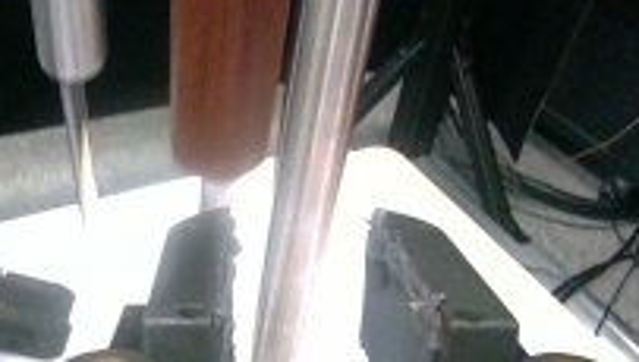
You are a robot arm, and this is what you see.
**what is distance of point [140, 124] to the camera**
1.46 m

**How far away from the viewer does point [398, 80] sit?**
1.60 m

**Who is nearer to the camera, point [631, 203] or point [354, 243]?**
point [354, 243]

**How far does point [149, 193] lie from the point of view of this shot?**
0.53 m

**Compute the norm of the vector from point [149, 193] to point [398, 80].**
1.14 m

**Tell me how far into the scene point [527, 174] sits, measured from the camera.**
1.76 m

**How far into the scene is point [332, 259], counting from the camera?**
0.50 m

